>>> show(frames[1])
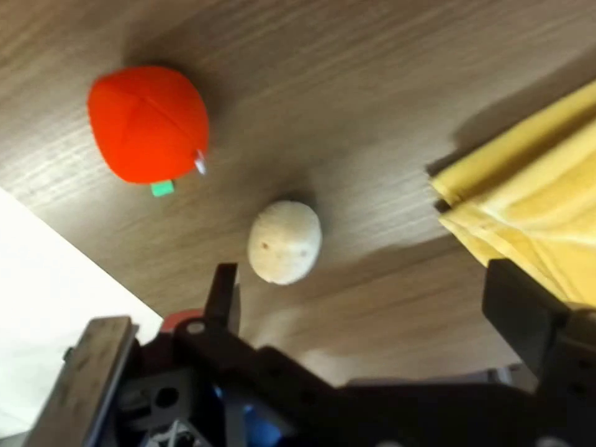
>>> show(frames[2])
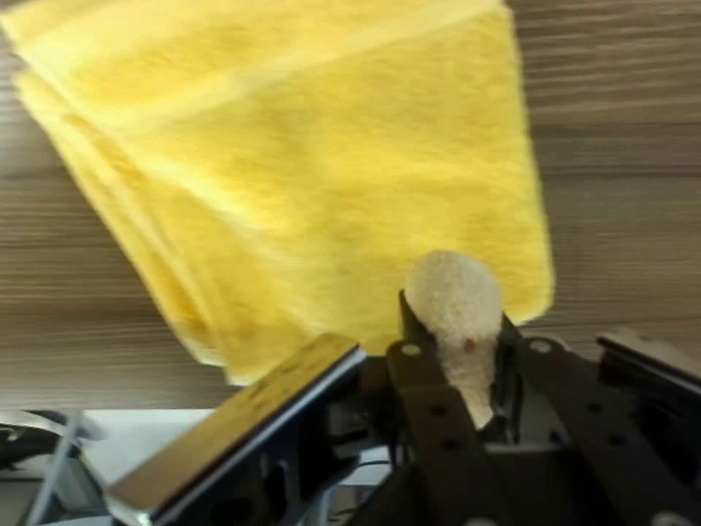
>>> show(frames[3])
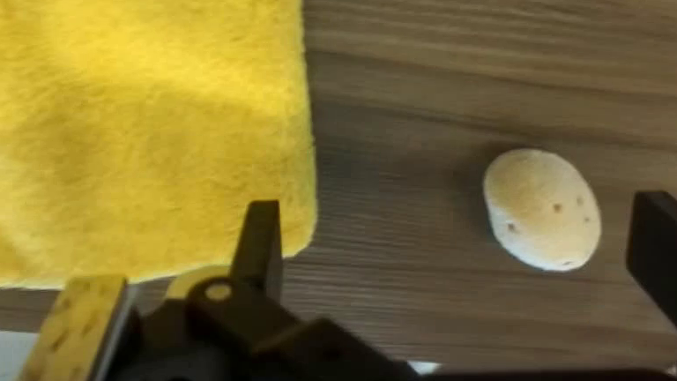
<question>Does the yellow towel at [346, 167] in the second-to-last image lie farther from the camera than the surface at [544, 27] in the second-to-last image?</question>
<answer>yes</answer>
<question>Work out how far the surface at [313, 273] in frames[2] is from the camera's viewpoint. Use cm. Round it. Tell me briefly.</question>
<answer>24 centimeters or so.</answer>
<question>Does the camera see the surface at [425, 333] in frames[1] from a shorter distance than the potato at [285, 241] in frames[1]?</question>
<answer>no</answer>
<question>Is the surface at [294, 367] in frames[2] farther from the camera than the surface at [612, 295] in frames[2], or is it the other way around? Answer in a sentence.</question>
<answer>The surface at [612, 295] in frames[2], it's more distant.</answer>
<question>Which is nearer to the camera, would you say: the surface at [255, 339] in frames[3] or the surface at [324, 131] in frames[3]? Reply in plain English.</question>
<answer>The surface at [255, 339] in frames[3], by the look of it.</answer>
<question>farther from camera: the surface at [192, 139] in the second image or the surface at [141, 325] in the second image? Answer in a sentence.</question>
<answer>The surface at [141, 325] in the second image is more distant.</answer>
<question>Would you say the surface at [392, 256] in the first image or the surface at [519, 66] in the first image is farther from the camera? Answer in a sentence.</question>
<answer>I think the surface at [392, 256] in the first image.</answer>
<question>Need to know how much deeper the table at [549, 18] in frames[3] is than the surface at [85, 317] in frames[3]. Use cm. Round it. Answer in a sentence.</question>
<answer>It's 11 centimeters deeper.</answer>
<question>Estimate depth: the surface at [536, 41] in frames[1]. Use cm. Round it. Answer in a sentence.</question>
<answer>I'd say 19 centimeters.</answer>
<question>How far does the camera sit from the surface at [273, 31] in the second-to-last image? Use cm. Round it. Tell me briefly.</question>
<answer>Maybe 19 centimeters.</answer>
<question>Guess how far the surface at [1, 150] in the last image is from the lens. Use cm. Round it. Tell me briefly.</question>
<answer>22 centimeters.</answer>
